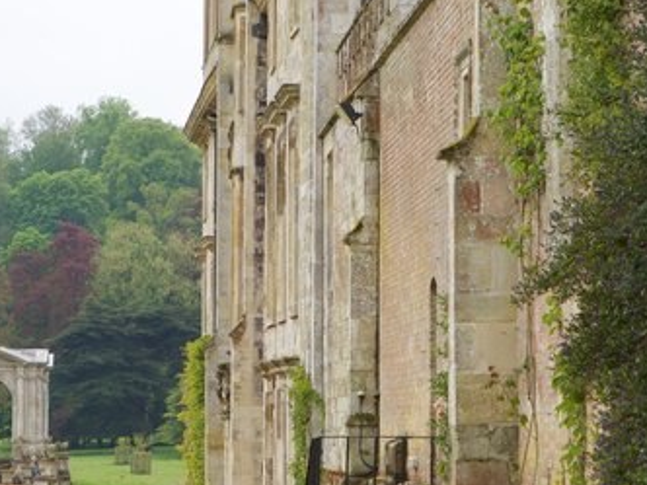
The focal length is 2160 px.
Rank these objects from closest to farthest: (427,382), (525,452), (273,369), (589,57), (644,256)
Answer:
(644,256) → (589,57) → (525,452) → (427,382) → (273,369)

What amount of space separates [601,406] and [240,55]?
26550 millimetres

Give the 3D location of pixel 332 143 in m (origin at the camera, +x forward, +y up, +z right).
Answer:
(29.06, 1.33, 0.12)

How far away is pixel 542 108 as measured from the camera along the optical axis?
656 inches

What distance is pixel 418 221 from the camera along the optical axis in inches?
911

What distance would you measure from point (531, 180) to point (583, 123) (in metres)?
2.74

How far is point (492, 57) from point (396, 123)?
662cm

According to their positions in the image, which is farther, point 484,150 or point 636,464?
point 484,150

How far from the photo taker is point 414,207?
23.4 m

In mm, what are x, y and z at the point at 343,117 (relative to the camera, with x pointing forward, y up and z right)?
(27739, 1597, 260)

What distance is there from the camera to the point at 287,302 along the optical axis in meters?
32.9

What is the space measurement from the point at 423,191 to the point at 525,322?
182 inches

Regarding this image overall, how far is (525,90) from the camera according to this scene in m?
17.2

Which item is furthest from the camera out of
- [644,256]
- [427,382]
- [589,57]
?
[427,382]

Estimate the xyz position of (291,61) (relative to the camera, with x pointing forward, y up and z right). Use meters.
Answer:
(32.56, 2.73, -0.49)

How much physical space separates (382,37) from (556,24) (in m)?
9.27

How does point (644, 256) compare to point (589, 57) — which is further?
point (589, 57)

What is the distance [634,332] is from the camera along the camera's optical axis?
1087 cm

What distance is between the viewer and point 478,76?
18267 millimetres

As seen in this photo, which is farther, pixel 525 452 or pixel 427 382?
pixel 427 382

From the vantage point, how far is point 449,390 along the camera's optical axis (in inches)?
740

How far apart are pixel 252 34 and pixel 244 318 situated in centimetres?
499

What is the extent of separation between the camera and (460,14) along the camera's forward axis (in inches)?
791
